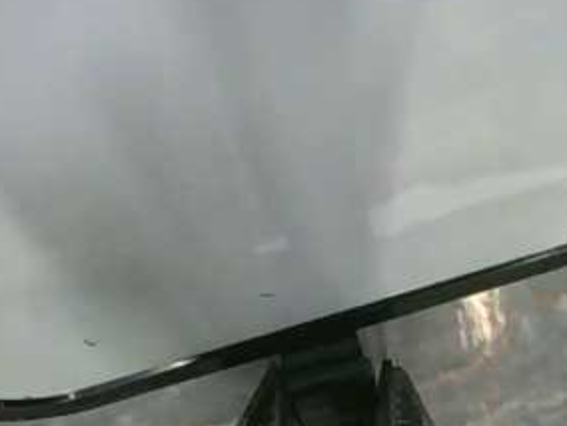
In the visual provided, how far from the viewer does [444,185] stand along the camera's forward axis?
0.436ft

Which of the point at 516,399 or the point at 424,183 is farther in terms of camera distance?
the point at 516,399

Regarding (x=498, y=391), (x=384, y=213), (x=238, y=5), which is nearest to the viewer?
(x=238, y=5)

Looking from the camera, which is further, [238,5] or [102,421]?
[102,421]

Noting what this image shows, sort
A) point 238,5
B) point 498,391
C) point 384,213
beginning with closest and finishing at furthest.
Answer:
point 238,5, point 384,213, point 498,391

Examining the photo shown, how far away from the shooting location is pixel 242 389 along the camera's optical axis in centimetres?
15.2

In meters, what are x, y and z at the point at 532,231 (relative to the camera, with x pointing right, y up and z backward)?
(0.046, -0.003, -0.142)

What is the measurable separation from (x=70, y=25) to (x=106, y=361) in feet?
0.204

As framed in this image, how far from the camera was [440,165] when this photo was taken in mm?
131

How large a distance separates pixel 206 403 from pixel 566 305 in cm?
7.3

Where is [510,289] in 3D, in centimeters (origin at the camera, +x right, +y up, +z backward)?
(4.4, -1.5, -14.8)

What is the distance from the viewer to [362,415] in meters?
0.139

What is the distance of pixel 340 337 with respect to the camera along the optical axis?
144 mm

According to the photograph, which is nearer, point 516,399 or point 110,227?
point 110,227

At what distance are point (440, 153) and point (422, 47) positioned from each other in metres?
0.018

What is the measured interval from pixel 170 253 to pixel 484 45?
6.0 centimetres

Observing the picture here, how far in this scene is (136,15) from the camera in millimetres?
113

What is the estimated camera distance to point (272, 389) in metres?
0.129

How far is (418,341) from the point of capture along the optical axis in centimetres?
15.0

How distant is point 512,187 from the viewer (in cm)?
13.5

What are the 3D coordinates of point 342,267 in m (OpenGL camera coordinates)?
(0.011, -0.010, -0.139)

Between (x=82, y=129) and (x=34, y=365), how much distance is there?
0.049 m

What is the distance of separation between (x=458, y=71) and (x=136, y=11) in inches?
1.91
